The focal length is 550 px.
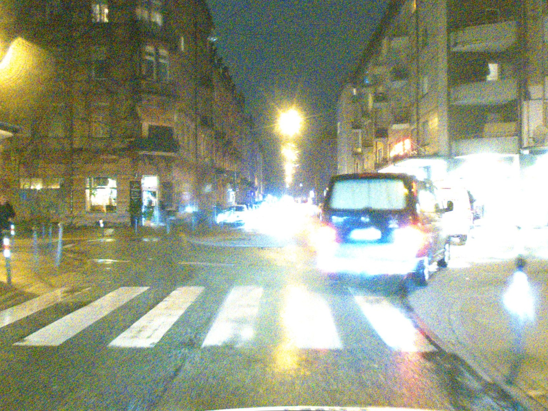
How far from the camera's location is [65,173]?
35332mm

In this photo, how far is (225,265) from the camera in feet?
42.2

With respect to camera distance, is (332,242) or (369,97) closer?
(332,242)

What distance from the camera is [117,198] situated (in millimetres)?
35001

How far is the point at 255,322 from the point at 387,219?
3.07 m

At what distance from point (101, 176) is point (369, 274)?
28.9 meters

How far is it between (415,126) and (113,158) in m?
19.1

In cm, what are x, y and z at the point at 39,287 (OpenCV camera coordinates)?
(-404, 136, 976)

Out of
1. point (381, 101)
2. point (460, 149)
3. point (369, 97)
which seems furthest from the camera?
point (369, 97)

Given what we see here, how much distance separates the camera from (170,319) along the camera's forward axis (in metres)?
7.14

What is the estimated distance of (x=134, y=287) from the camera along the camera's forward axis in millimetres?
9715

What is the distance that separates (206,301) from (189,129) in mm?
37540

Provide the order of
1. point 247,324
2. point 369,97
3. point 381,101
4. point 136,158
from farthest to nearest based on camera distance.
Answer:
point 369,97 > point 381,101 > point 136,158 > point 247,324

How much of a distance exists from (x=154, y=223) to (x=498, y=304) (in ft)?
104

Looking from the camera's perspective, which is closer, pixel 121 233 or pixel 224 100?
pixel 121 233

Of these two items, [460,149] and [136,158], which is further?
[136,158]

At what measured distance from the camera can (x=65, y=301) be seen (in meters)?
8.52

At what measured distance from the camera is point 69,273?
1209 centimetres

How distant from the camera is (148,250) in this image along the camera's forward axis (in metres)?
17.5

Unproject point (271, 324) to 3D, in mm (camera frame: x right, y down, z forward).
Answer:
(-36, 1460, 7144)

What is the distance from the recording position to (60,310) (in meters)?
7.58

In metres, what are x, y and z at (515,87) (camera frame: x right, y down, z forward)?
(12.09, -5.63, 27.14)

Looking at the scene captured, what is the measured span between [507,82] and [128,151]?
22347 mm
